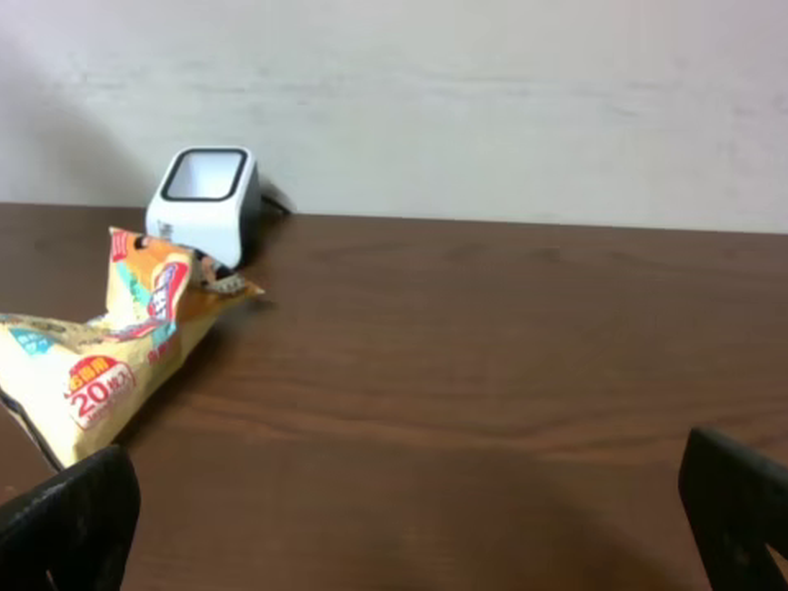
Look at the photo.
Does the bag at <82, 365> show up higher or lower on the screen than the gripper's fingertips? higher
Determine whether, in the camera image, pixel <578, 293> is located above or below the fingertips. above
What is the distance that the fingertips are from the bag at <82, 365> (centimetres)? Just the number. 27.4
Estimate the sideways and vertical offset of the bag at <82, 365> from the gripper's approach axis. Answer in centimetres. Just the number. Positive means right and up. [-18.1, -9.2]
